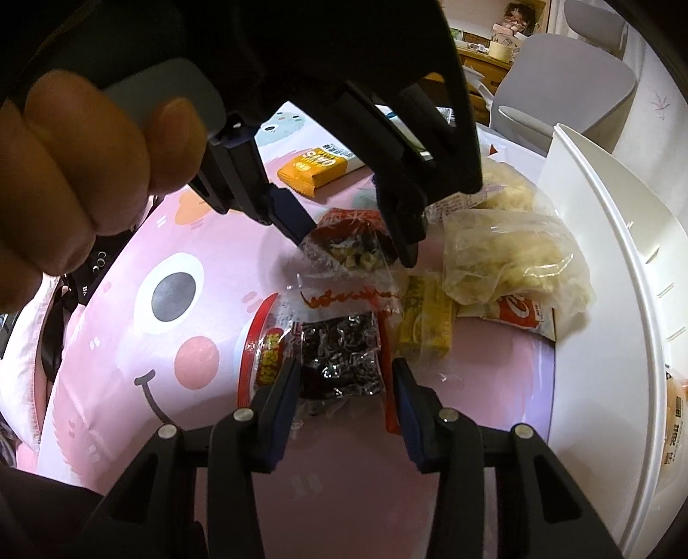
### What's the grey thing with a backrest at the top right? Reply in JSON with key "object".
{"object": "chair"}

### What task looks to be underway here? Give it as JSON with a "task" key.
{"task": "picking up packaged snacks with a gripper, possibly to sort them or put them in a bin"}

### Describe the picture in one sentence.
A hand-held gripper is over a pink cartoon-face table covering with several packaged snacks on it, next to a white plastic bin, with a grey chair in the background.

### Next, the distance between pixel (x=249, y=422) and the yellow wrapped bar seen at (x=426, y=327).
Looks like 9.2 centimetres.

